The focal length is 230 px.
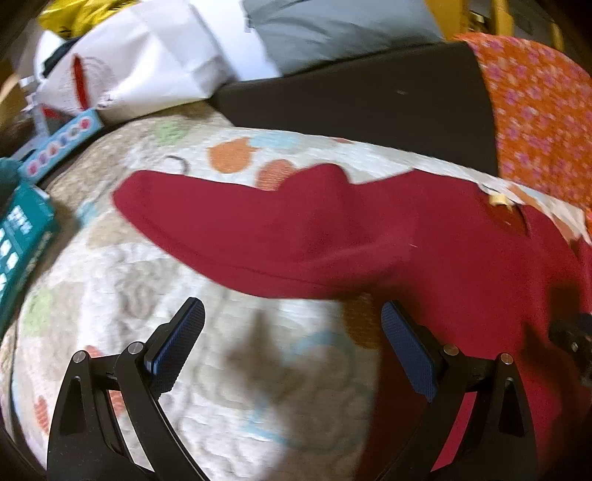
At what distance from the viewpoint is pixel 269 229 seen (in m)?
0.210

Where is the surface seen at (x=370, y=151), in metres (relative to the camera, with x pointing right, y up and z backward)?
(0.126, 0.149, -0.336)

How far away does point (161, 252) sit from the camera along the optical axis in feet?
0.686

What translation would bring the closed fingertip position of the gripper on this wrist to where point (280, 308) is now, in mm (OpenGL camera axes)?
(-10, -18, -50)

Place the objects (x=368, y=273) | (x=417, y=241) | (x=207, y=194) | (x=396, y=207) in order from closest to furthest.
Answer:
(x=368, y=273), (x=417, y=241), (x=396, y=207), (x=207, y=194)

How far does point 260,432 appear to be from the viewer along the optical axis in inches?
4.43

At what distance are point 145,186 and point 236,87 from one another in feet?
1.048

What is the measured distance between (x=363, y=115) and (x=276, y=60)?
20.8cm

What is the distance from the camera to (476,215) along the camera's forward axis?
0.214 meters

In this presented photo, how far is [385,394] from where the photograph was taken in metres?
0.125

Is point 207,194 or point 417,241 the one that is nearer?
point 417,241

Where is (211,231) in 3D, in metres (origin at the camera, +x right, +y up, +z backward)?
(-0.082, 0.011, -0.218)

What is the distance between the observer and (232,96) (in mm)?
417

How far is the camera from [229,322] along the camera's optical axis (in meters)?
0.171

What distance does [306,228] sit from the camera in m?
0.191

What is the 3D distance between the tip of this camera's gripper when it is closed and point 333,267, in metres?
0.055

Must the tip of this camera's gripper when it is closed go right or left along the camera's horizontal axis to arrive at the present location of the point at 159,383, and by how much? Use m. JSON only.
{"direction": "left", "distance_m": 0.048}

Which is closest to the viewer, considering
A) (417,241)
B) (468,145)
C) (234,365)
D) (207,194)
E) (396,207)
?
(234,365)

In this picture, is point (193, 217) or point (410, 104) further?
point (410, 104)

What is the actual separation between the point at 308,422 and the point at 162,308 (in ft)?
0.487

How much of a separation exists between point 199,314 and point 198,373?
75 mm

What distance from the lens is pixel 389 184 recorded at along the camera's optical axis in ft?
0.824

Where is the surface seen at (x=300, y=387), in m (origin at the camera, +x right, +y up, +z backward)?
(0.005, -0.101, -0.137)

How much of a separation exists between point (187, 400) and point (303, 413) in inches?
3.32

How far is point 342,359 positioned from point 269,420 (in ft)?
0.229

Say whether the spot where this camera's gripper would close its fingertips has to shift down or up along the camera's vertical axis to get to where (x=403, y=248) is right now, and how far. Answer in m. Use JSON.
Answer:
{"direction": "up", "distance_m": 0.030}

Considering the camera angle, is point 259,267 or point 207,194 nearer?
point 259,267
